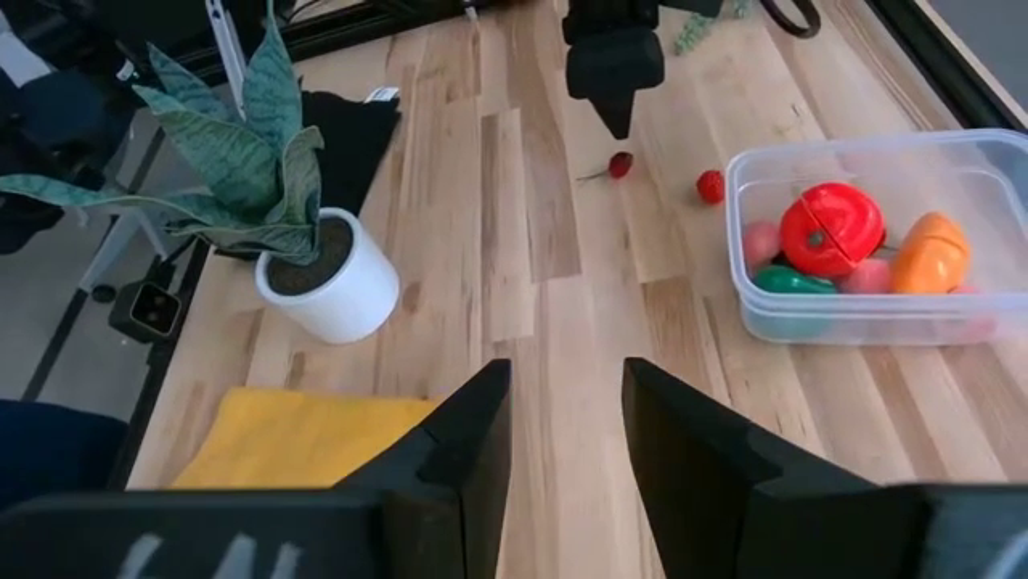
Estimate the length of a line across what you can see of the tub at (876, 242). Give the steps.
Real span: about 13.1 cm
Edge pixels: (877, 139), (877, 344)
Span in pixels = 344 - 139 = 205 px
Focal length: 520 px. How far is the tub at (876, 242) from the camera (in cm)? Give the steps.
Depth = focal length * real span / span in pixels = 520 * 13.1 / 205 = 33.2 cm
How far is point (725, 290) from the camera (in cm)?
39.8
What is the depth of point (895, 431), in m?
0.320
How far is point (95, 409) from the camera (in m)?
1.629
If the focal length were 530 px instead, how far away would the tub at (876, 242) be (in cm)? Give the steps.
Depth = focal length * real span / span in pixels = 530 * 13.1 / 205 = 33.9 cm
